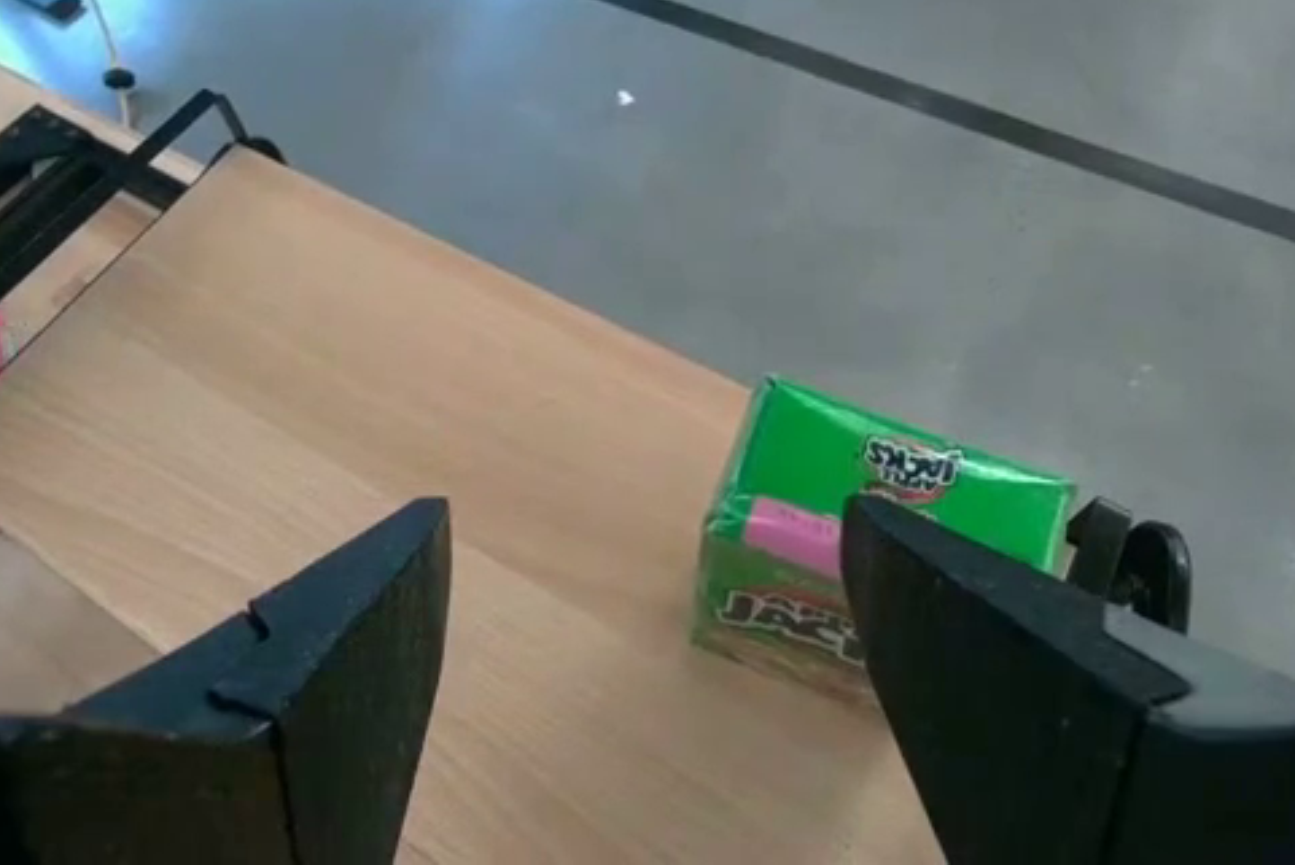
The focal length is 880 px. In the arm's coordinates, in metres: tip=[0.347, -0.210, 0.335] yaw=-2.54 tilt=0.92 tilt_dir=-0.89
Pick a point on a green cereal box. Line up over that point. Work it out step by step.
Green cereal box: at (795, 467)
Spot straight below the gripper: (673, 769)
Error right in the image ≈ 0.031 m
Error up in the image ≈ 0.043 m
Image right, in the arm's axes = (cos(yaw), sin(yaw)) = (cos(-2.54), sin(-2.54)) = (-0.824, -0.566)
Image up, in the arm's axes = (-sin(yaw), cos(yaw)) = (0.566, -0.824)
Move = error right * image right + error up * image up = 0.031 * (-0.824, -0.566) + 0.043 * (0.566, -0.824) = (-0.001, -0.053) m
Target = tip + move = (0.347, -0.210) + (-0.001, -0.053) = (0.346, -0.263) m
Length of the move = sqrt((-0.001)^2 + (-0.053)^2) = 0.053 m
Already lined up (within 0.02 m)? 0.053 >= 0.02, so no
